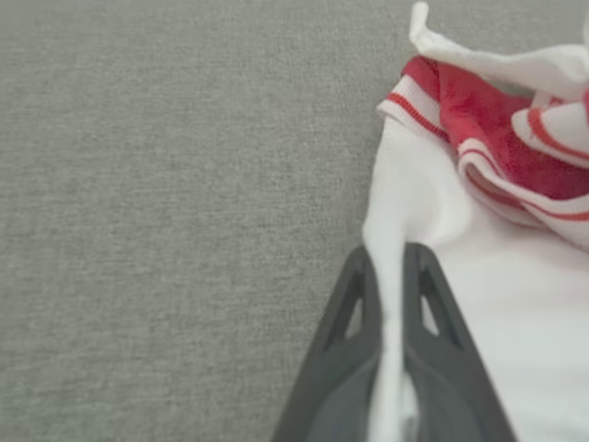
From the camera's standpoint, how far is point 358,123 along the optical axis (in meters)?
0.197

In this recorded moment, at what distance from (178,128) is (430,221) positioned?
3.89 inches

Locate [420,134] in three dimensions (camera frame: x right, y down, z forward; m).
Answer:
(0.036, -0.025, 0.159)

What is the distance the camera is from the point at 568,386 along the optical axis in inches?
4.39

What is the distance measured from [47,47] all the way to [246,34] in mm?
77

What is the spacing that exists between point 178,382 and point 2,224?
0.245 ft

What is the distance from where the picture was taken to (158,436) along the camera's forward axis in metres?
0.129

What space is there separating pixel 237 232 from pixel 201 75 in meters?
0.083

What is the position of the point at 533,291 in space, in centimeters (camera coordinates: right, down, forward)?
(5.6, 1.7, 12.7)

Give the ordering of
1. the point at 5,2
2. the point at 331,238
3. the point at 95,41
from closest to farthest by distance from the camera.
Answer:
the point at 331,238 < the point at 95,41 < the point at 5,2

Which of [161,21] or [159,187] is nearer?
[159,187]

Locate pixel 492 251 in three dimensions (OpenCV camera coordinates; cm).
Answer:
(4.9, 0.8, 13.6)

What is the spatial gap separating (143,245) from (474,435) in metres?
0.120

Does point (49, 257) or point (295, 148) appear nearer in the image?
point (49, 257)

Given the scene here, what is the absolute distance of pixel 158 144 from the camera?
0.639ft

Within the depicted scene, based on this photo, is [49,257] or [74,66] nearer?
[49,257]

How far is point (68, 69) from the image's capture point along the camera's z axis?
23.2 cm

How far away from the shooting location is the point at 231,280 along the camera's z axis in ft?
0.510

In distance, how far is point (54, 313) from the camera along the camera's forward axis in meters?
0.153

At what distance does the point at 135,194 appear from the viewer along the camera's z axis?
18.0 centimetres

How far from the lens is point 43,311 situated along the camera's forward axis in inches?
6.05

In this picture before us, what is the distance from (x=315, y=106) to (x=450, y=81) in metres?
0.060

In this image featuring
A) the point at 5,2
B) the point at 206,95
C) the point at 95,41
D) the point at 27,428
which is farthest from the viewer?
the point at 5,2
